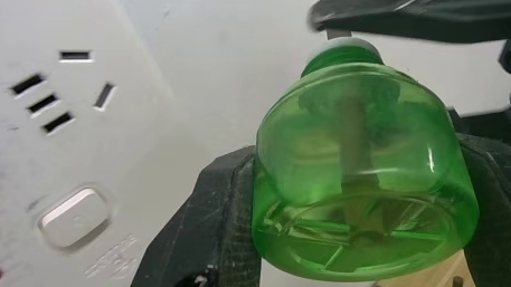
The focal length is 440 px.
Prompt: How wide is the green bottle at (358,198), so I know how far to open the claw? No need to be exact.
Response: I'd say 4 centimetres.

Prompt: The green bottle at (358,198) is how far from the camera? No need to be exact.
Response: Approximately 7 centimetres.

